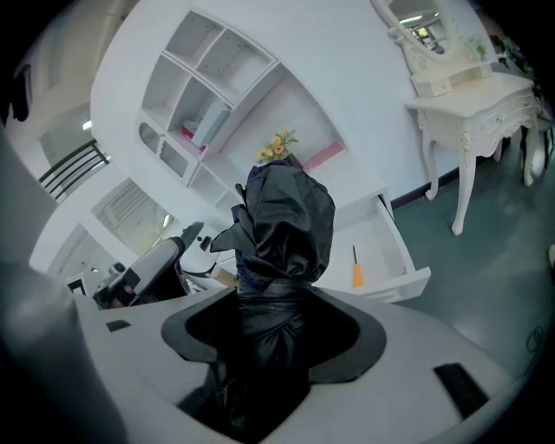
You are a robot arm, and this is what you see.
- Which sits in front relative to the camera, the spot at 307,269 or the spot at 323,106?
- the spot at 307,269
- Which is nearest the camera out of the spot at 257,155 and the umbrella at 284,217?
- the umbrella at 284,217
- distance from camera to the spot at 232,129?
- 71.5 cm
